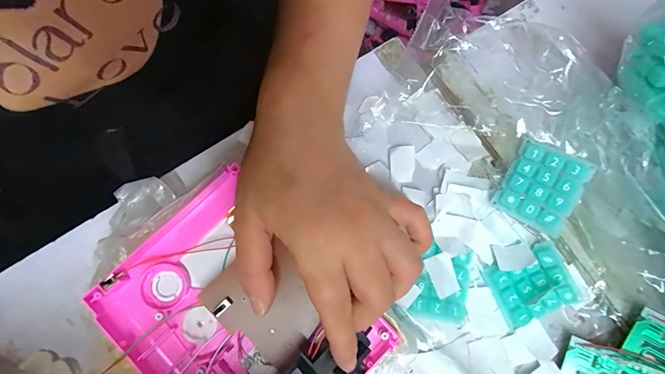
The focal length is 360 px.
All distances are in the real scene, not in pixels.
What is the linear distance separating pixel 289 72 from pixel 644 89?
235 millimetres

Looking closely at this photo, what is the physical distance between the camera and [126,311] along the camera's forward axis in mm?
241

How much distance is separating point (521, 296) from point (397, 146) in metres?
0.15

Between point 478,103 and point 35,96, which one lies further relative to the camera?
point 478,103

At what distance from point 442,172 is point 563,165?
84 mm

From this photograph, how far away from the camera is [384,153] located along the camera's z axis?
301mm

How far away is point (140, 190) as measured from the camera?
0.850 ft

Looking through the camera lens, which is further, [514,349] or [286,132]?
[514,349]

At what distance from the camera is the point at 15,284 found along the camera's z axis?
0.909ft

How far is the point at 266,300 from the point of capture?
0.697 feet

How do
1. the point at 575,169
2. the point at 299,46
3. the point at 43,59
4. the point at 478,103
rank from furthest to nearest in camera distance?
the point at 478,103
the point at 575,169
the point at 299,46
the point at 43,59

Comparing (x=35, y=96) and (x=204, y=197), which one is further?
(x=204, y=197)

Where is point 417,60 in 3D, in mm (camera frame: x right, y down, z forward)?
(75, -111, 318)

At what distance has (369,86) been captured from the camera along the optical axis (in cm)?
31.0

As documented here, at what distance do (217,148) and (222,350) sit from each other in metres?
0.15

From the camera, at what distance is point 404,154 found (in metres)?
0.30

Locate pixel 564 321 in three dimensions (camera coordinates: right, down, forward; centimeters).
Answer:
(17.6, 10.1, 27.4)

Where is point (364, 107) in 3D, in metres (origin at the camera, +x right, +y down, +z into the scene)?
(0.027, -0.068, 0.309)

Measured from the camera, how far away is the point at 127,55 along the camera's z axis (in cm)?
21.3

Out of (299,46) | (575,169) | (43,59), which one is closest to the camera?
(43,59)

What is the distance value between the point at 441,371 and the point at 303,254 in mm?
153

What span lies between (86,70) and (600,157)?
33.4 cm

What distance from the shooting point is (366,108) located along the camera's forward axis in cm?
30.8
